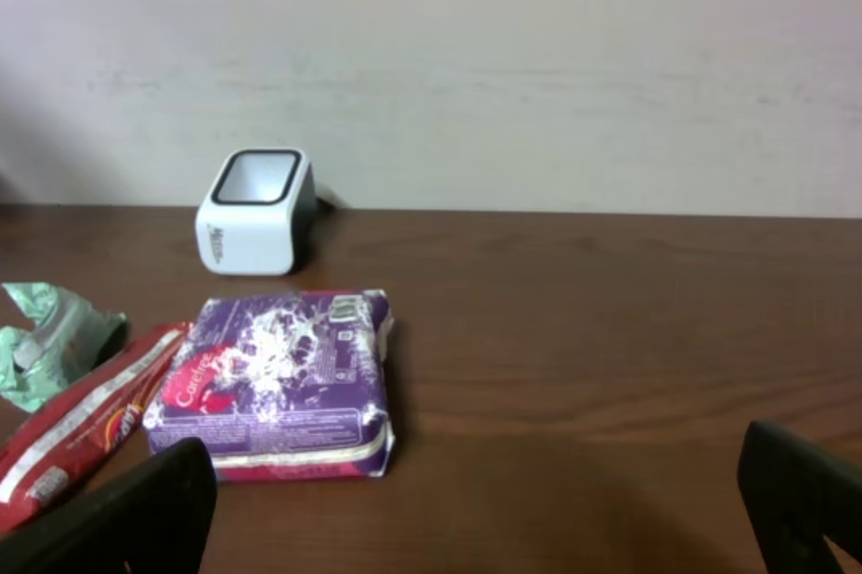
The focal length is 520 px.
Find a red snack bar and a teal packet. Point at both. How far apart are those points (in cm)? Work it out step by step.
Red snack bar: pixel (78, 428), depth ~ 29.4 cm
Teal packet: pixel (42, 357), depth ~ 32.0 cm
Difference in the image plane ~ 5.6 cm
Depth difference = 32.0 - 29.4 = 2.6 cm
Straight-line distance = sqrt(difference in the image plane**2 + depth difference**2) = sqrt(5.6**2 + 2.6**2) = 6.2 cm
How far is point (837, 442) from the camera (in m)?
0.31
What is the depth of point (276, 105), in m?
0.56
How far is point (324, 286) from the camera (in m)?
0.47
